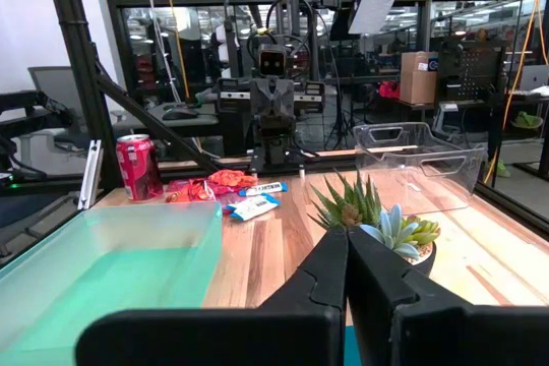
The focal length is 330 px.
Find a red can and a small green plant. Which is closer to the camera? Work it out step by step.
Red can: pixel (135, 147), depth ≈ 59.5 cm
Small green plant: pixel (353, 209), depth ≈ 33.6 cm
Compare the depths: 33.6 < 59.5
Closer to the camera: small green plant
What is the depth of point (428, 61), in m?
2.397
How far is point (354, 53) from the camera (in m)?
3.693
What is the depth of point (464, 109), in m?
2.486
